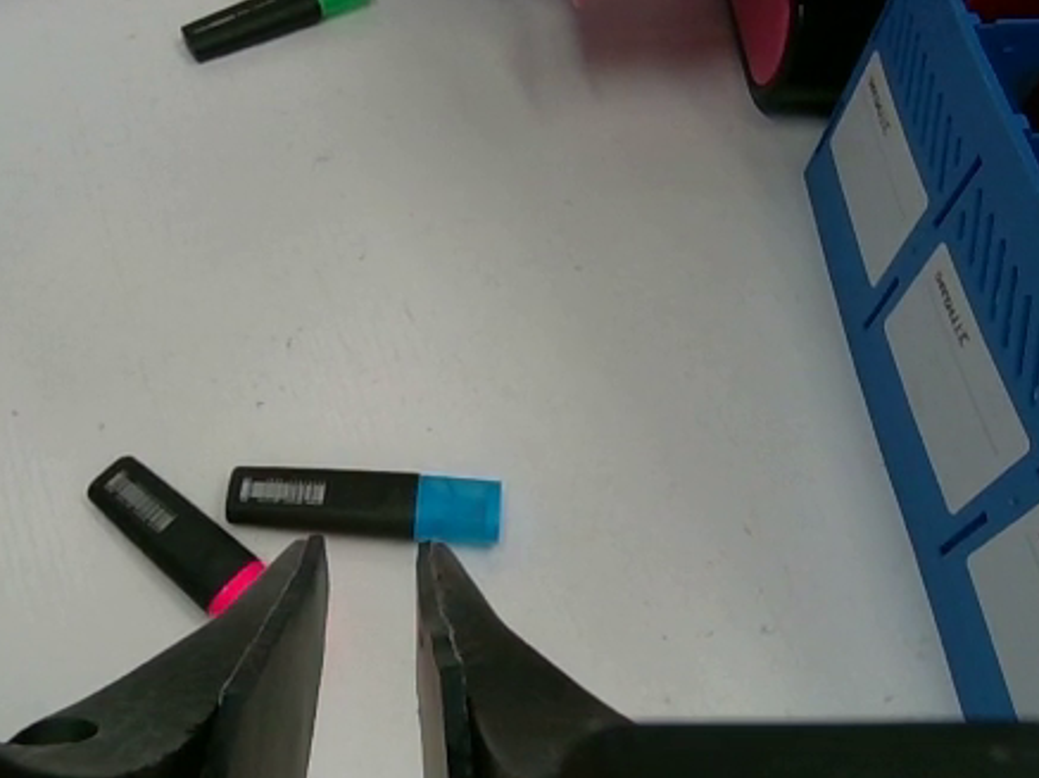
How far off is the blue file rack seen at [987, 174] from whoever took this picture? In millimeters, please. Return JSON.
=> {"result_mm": 307}
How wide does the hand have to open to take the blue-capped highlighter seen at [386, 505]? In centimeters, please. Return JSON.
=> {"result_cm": 2.4}
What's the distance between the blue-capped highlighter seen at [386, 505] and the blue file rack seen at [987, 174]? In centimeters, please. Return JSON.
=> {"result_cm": 23.5}
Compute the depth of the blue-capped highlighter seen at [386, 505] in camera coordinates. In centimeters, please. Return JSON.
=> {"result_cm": 35.2}
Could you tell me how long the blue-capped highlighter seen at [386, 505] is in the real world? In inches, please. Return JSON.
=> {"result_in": 4.1}
